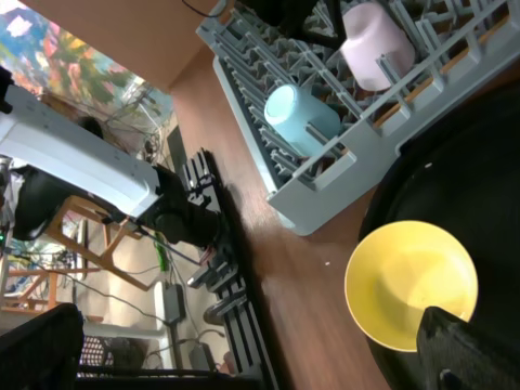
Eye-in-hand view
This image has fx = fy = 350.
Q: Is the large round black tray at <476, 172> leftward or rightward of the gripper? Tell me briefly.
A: Confirmed: right.
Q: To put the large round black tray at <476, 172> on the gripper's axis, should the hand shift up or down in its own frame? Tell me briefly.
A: Shift down.
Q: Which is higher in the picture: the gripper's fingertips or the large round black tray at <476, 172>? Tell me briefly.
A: The large round black tray at <476, 172> is higher in the picture.
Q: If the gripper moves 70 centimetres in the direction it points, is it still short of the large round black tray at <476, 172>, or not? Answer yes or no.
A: No
